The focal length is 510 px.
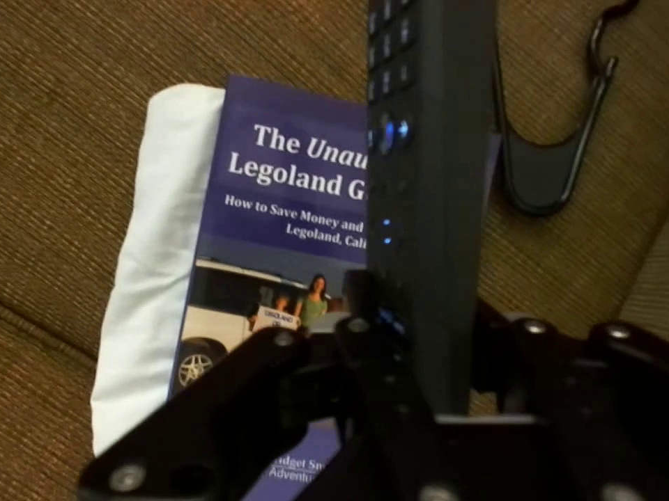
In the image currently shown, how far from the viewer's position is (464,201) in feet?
0.397

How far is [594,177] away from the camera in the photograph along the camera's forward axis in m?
0.323

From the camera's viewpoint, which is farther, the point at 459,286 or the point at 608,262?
the point at 608,262

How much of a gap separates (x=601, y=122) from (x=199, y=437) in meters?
0.321

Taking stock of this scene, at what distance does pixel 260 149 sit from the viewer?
27.2 centimetres

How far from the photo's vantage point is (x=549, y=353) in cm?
11.5

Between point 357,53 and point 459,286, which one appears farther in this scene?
point 357,53

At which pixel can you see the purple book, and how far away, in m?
(282, 173), 0.275 m

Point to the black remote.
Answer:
(434, 173)

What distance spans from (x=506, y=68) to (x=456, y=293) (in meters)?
0.236

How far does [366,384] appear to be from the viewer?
98mm

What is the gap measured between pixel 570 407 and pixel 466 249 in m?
0.043

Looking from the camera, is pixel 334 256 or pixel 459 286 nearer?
pixel 459 286

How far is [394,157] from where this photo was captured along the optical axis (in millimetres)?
135

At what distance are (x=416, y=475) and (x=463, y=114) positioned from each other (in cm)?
7.8

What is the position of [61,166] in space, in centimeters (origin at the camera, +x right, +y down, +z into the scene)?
(-15.8, -4.9, 28.8)

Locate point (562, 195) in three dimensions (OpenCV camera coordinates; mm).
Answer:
(136, -33, 314)

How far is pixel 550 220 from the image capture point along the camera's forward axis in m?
0.320

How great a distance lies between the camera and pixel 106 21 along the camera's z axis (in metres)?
0.285
